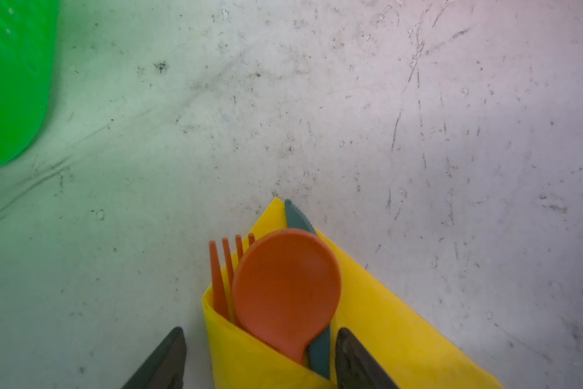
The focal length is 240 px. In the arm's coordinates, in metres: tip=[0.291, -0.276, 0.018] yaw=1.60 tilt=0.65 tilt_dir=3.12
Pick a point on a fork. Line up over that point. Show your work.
Fork: at (219, 293)
Going straight down, the gripper lands at: (260, 345)
Error right in the picture ≈ -0.017 m
Error up in the picture ≈ 0.019 m
Picture right, in the arm's axes = (cos(yaw), sin(yaw)) = (cos(1.60), sin(1.60)) = (-0.029, 1.000)
Picture up, in the arm's axes = (-sin(yaw), cos(yaw)) = (-1.000, -0.029)
Move = error right × picture right + error up × picture up = -0.017 × (-0.029, 1.000) + 0.019 × (-1.000, -0.029) = (-0.019, -0.018) m
Target = tip + move = (0.291, -0.276) + (-0.019, -0.018) = (0.272, -0.294) m
Distance to move = √((-0.019)² + (-0.018)²) = 0.026 m
Lined up to begin with (within 0.02 m)? 0.026 ≥ 0.02, so no
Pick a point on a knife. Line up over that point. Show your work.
Knife: at (296, 215)
Going straight down, the gripper lands at: (260, 345)
Error right in the picture ≈ 0.015 m
Error up in the picture ≈ 0.049 m
Picture right, in the arm's axes = (cos(yaw), sin(yaw)) = (cos(1.60), sin(1.60)) = (-0.029, 1.000)
Picture up, in the arm's axes = (-sin(yaw), cos(yaw)) = (-1.000, -0.029)
Move = error right × picture right + error up × picture up = 0.015 × (-0.029, 1.000) + 0.049 × (-1.000, -0.029) = (-0.049, 0.014) m
Target = tip + move = (0.291, -0.276) + (-0.049, 0.014) = (0.242, -0.262) m
Distance to move = √((-0.049)² + 0.014²) = 0.051 m
Lined up to begin with (within 0.02 m)? 0.051 ≥ 0.02, so no
